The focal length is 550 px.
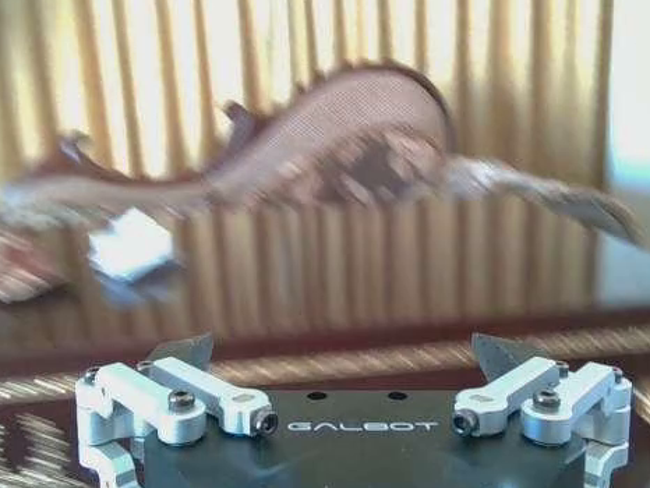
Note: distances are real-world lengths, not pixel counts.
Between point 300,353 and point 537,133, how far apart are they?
8.286 ft

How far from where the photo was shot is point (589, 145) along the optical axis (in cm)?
266.9

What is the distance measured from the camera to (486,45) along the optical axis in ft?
8.31

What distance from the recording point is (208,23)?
92.52 inches

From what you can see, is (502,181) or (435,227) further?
(502,181)

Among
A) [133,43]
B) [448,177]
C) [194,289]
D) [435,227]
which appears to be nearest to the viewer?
[194,289]

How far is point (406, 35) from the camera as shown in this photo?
2.49m

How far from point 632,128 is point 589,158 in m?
0.58

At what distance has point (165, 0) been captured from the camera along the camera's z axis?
231.2 centimetres

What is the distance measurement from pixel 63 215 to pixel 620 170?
210.5cm

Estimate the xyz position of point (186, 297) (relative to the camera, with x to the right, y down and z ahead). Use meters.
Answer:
(-0.127, 0.049, 0.503)

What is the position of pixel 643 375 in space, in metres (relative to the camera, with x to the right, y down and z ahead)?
(0.269, 0.111, 0.467)

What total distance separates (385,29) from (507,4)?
582 millimetres

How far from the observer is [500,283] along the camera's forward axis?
1.655ft

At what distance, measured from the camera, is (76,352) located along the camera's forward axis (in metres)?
0.42

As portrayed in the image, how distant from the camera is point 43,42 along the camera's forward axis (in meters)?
2.32

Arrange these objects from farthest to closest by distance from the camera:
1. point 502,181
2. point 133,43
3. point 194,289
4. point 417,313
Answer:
1. point 133,43
2. point 502,181
3. point 194,289
4. point 417,313

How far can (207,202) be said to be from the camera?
1.80m

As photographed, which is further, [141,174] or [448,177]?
[141,174]

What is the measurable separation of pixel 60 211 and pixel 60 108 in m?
0.91

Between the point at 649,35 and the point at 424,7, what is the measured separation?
94.2 cm

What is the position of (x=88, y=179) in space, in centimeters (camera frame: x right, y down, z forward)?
(-84.8, -23.4, 193.6)

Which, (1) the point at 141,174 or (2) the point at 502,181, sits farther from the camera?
(1) the point at 141,174
